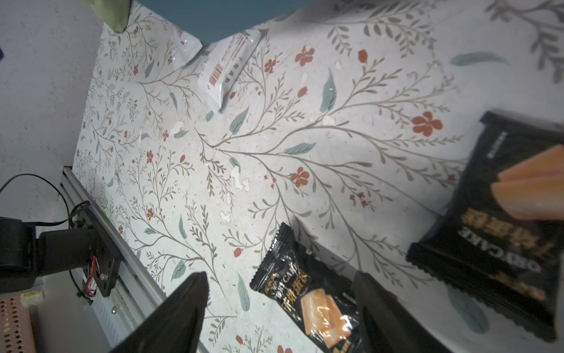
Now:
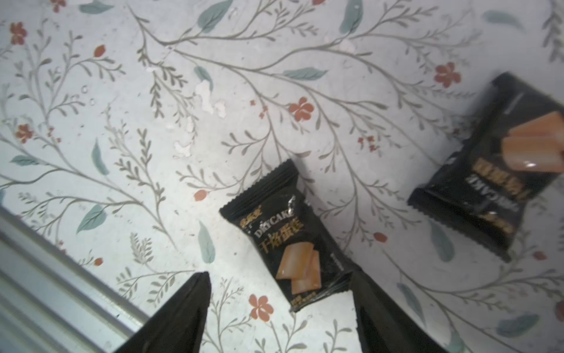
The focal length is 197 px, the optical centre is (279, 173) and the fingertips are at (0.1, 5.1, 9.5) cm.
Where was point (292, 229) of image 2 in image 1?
[301, 281]
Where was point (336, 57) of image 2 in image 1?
[321, 131]
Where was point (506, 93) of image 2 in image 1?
[487, 134]
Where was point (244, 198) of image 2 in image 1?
[265, 263]
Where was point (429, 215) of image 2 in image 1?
[431, 273]
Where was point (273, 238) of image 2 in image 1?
[289, 295]
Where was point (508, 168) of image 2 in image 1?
[510, 218]
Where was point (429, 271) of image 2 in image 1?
[460, 343]
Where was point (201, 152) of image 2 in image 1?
[236, 218]
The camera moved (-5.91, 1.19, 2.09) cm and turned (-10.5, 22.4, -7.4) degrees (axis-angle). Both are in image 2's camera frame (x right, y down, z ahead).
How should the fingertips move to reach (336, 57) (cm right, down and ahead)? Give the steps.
Match in image 1: (321, 131)
Lens distortion: small
Corrected for the turn = (321, 131) rotated by (10.5, -22.4, 7.4) degrees = (251, 93)
Disparity in x = 251 - 336 = -85 px
Pixels from centre = 251 - 279 = -28 px
Depth = (focal length × move right - pixels from centre × move ahead) / disparity = (197 × (-5.91) - (-28) × 2.09) / (-85) = (-1164.27 - (-58.52)) / (-85) = -1105.75 / (-85) = 13.0 cm
Right of the camera ≈ 3.7 cm
Down from the camera ≈ -7.2 cm
Offset = (right, down, depth) - fingertips = (3.7, -7.2, 13.0) - (0.1, 5.1, 9.5) = (3.6, -12.3, 3.5) cm
Is that point where the fingertips would close? no
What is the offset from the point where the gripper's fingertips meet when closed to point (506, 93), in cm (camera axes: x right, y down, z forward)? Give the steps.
Match in image 1: (487, 134)
Lens distortion: small
Corrected for the turn = (487, 134) rotated by (10.5, -22.4, 7.4) degrees = (376, 127)
Disparity in x = 376 - 506 = -130 px
Pixels from centre = 376 - 279 = 97 px
Depth = (focal length × move right - pixels from centre × move ahead) / disparity = (197 × (-5.91) - 97 × 2.09) / (-130) = (-1164.27 - 202.73) / (-130) = -1367 / (-130) = 10.5 cm
Right of the camera ≈ 12.2 cm
Down from the camera ≈ -4.0 cm
Offset = (right, down, depth) - fingertips = (12.2, -4.0, 10.5) - (0.1, 5.1, 9.5) = (12.1, -9.1, 1.0) cm
Is that point where the fingertips would close? no
